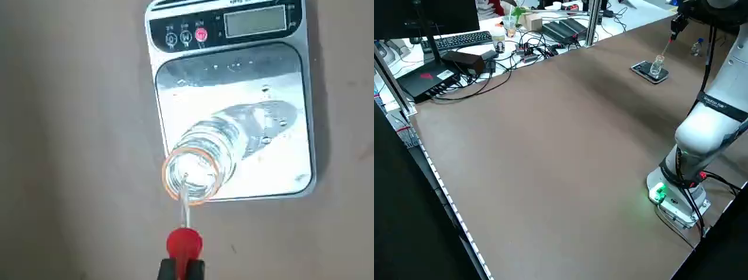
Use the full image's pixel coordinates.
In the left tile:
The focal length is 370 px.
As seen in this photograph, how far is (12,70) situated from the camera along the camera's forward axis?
0.424m

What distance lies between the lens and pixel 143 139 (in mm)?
404

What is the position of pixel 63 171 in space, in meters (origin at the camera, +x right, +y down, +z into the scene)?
(-0.146, 0.038, 0.440)

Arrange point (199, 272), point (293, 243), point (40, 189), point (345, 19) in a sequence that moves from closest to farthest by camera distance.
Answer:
1. point (199, 272)
2. point (345, 19)
3. point (293, 243)
4. point (40, 189)

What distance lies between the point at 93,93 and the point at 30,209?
0.584 ft

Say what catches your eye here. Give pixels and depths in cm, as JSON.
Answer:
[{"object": "red-bulbed dropper", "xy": [184, 245], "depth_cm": 15.8}]

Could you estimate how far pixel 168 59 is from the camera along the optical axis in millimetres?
351

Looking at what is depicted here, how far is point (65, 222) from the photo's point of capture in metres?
0.456

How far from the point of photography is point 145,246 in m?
0.437

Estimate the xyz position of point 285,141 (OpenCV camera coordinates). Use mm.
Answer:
(91, 1, 334)

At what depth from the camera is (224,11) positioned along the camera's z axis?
33.2 centimetres

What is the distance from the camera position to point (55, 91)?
417 millimetres

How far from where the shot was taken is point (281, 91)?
32.5cm

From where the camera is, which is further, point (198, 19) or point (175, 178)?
point (198, 19)

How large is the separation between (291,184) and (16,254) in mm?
373

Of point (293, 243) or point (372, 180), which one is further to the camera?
point (293, 243)

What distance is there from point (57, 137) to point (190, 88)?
0.182 m

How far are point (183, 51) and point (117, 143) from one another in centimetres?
13.1
